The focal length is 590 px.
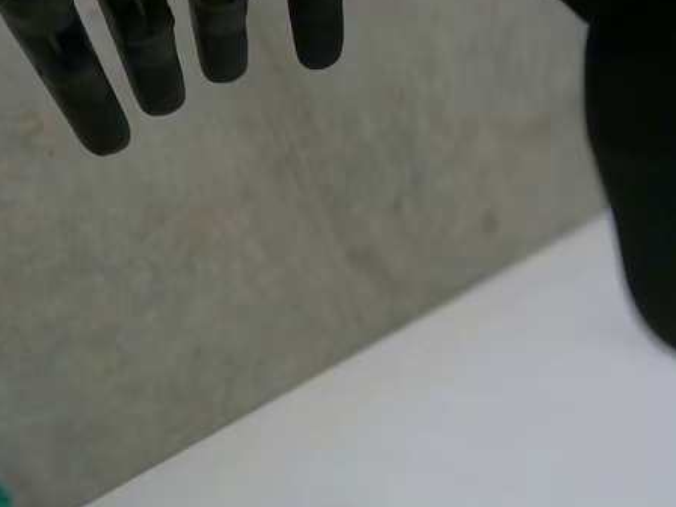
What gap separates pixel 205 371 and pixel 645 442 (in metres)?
0.49

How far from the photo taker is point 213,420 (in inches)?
28.38

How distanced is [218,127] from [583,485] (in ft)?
1.74

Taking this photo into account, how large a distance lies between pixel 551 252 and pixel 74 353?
0.62 m

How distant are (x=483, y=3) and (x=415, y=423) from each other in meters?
0.55

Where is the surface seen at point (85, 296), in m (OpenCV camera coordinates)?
(-0.287, 0.049, 0.668)

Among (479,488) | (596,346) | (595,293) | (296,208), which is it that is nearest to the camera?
(479,488)

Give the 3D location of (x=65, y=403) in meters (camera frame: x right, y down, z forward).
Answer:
(-0.314, 0.173, 0.670)

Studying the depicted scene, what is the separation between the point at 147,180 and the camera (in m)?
0.68

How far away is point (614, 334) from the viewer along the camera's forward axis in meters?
0.53

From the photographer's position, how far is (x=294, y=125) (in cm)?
72.4

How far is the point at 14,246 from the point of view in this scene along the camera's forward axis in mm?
642

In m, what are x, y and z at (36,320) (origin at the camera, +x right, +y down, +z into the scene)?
(-0.337, 0.075, 0.655)

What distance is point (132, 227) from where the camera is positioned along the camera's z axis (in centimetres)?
67.7

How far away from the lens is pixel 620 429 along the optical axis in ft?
1.32

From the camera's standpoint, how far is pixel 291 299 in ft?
2.42

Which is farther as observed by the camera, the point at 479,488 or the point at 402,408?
the point at 402,408

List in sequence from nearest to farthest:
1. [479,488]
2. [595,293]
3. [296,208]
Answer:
[479,488] → [595,293] → [296,208]

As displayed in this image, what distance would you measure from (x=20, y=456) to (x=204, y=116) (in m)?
0.44

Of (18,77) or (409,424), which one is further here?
(18,77)

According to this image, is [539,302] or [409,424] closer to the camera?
[409,424]

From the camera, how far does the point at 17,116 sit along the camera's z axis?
63.4cm

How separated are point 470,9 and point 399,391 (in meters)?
0.50
